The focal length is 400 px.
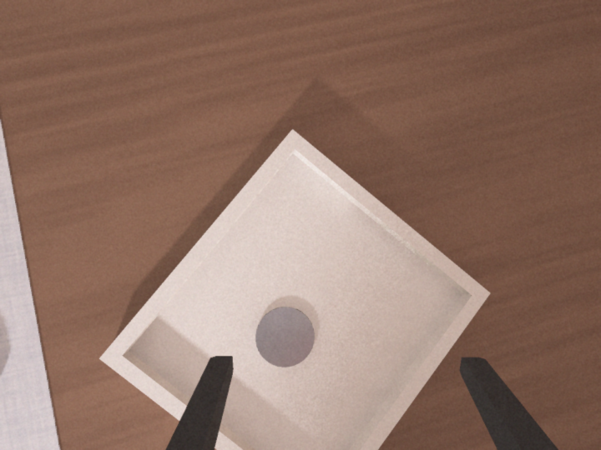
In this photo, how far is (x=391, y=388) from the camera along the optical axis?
0.556 ft

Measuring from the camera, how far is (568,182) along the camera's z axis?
0.19 metres

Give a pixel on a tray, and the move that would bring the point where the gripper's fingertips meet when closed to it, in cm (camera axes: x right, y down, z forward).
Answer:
(316,270), offset (-0.6, -1.8, 6.0)

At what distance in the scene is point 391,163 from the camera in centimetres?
17.9

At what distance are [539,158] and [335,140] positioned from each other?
96 millimetres

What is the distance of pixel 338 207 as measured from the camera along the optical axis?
0.564ft

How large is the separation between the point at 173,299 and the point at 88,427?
59 mm

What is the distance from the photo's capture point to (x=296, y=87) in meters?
0.18

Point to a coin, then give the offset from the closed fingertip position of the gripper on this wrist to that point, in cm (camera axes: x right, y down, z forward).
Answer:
(285, 337), offset (-1.9, 0.8, 5.5)

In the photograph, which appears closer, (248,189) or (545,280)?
(248,189)

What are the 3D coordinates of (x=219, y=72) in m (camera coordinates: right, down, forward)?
(-0.034, -0.065, 0.173)

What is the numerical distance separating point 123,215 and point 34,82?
2.56 inches

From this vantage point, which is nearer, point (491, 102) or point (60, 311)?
point (60, 311)

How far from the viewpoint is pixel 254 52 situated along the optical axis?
0.17 meters

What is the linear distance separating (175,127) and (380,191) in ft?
0.30

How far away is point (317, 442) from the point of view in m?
0.17

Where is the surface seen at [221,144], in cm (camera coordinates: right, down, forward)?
(-3.3, -3.4, 17.1)

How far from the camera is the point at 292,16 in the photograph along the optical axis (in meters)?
0.18
